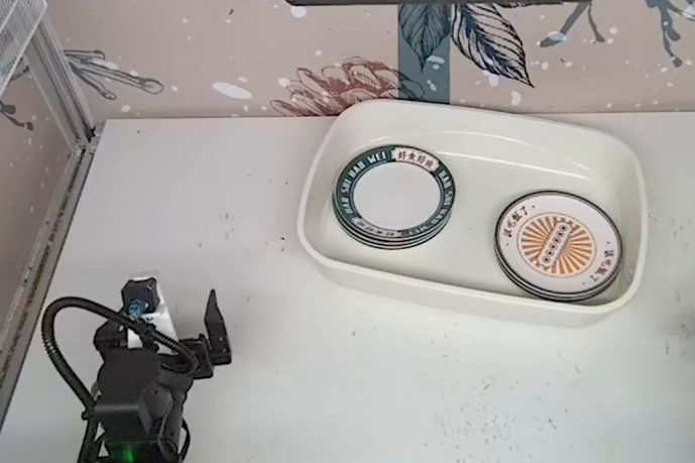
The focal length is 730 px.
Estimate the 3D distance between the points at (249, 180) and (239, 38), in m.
0.223
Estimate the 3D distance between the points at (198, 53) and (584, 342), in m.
0.735
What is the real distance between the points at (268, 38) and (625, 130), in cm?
60.5
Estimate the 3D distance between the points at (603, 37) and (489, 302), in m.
0.498
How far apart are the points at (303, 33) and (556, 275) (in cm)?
53.0
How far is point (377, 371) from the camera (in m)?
0.954
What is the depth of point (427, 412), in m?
0.914
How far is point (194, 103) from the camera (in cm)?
125.5
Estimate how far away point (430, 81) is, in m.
1.223
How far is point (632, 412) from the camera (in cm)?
92.1
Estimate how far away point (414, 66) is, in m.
1.199
